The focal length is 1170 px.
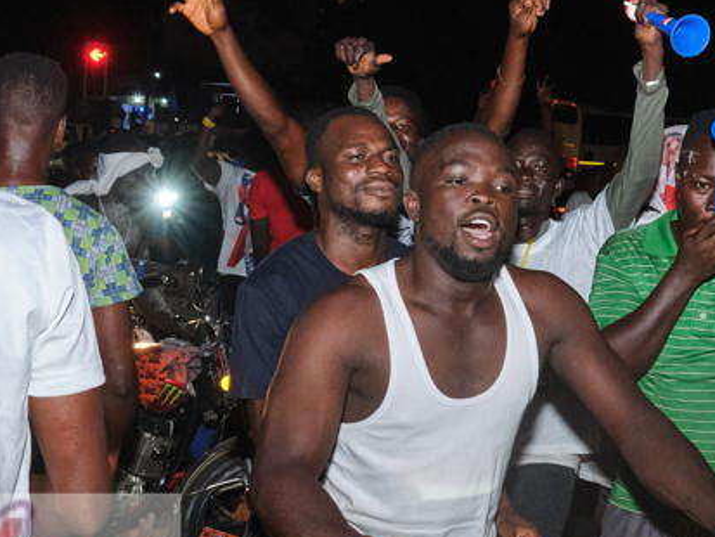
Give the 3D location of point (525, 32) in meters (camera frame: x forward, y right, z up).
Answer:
(5.16, 0.74, 1.04)

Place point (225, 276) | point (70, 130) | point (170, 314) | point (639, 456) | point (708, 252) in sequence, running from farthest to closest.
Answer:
point (70, 130)
point (225, 276)
point (170, 314)
point (708, 252)
point (639, 456)

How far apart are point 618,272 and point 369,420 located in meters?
1.45

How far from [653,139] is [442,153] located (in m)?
1.75

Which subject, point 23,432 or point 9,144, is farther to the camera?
point 9,144

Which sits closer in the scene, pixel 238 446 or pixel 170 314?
pixel 238 446

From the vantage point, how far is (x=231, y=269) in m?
9.08

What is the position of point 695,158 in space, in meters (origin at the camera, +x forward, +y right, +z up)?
(3.76, 1.09, 0.36)

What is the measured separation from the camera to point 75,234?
4760 millimetres

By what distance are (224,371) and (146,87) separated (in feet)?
94.0

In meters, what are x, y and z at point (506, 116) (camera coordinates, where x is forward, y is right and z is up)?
(5.39, 0.69, 0.70)

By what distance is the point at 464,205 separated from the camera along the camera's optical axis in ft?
9.55

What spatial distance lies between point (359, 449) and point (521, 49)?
9.69 feet

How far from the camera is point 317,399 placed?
2649 mm

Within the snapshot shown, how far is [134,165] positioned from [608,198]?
4.75 m

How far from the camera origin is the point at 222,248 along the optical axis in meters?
9.32

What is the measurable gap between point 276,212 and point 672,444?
508cm

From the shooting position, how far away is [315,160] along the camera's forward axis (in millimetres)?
4232

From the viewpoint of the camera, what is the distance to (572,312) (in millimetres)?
3044

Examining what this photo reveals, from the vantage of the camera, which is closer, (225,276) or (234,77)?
(234,77)

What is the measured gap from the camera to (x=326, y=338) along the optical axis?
106 inches

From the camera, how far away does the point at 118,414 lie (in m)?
4.46

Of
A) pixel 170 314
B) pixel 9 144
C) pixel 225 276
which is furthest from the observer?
pixel 225 276
